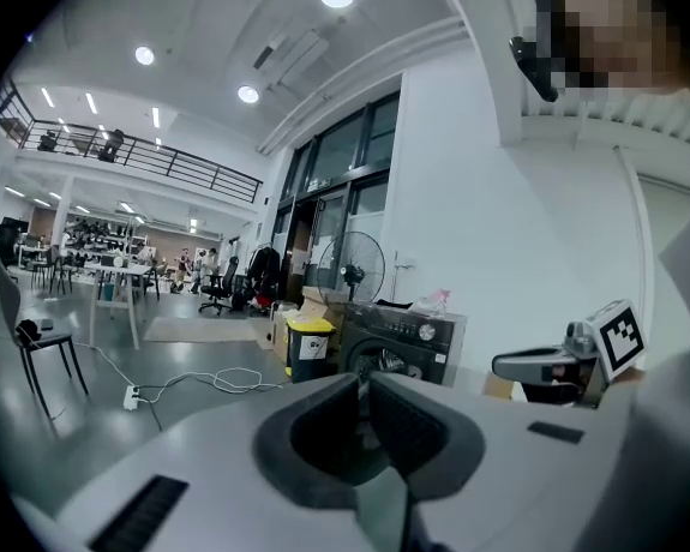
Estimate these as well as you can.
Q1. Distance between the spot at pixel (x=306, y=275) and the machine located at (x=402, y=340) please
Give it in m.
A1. Estimated: 2.70 metres.

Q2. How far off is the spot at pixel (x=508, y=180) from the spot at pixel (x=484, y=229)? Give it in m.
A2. The distance is about 0.50 metres.

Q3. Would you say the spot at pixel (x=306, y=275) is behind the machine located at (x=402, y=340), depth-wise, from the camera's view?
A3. Yes.

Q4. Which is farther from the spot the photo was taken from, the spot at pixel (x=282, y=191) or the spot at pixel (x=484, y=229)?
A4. The spot at pixel (x=282, y=191) is further.

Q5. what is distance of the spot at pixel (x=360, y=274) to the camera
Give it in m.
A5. The camera is 1.74 metres from the spot at pixel (x=360, y=274).

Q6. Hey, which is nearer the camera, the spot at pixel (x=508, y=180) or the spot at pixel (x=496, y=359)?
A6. the spot at pixel (x=496, y=359)

